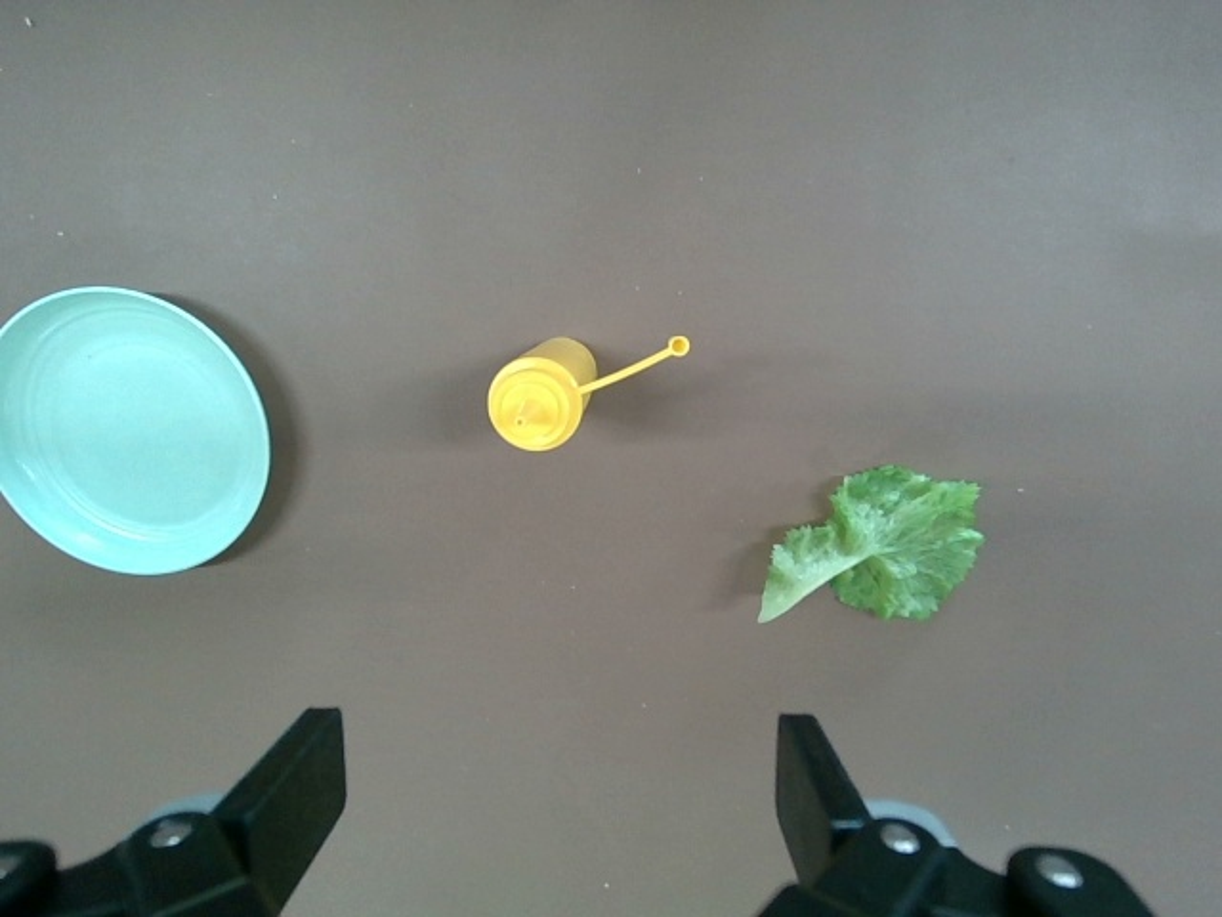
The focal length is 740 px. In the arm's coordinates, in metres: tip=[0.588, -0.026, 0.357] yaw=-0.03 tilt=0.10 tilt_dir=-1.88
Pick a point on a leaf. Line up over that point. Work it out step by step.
Leaf: pixel (898, 543)
Spot straight below the gripper: (609, 438)
Gap right in the image ≈ 0.199 m
Gap up in the image ≈ -0.071 m
Image right, in the arm's axes = (cos(yaw), sin(yaw)) = (cos(-0.03), sin(-0.03)) = (1.000, -0.030)
Image up, in the arm's axes = (-sin(yaw), cos(yaw)) = (0.030, 1.000)
Move = gap right × image right + gap up × image up = 0.199 × (1.000, -0.030) + (-0.071) × (0.030, 1.000) = (0.197, -0.077) m
Goal = tip + move = (0.588, -0.026) + (0.197, -0.077) = (0.785, -0.103) m
Distance to move = √(0.197² + (-0.077)²) = 0.212 m
Lined up before the move (within 0.02 m)? 0.212 ≥ 0.02, so no
